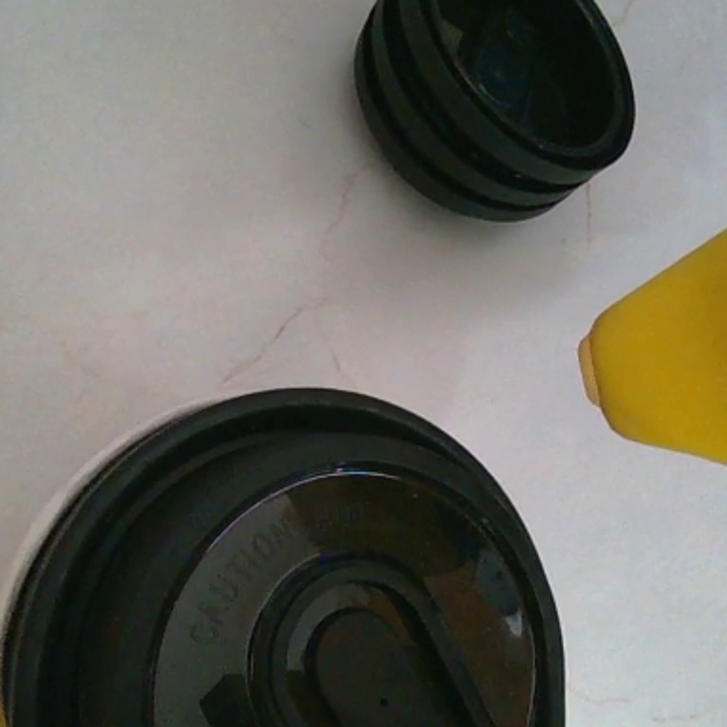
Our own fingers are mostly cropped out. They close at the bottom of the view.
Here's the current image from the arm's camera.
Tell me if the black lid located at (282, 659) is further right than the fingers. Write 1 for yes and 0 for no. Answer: 0
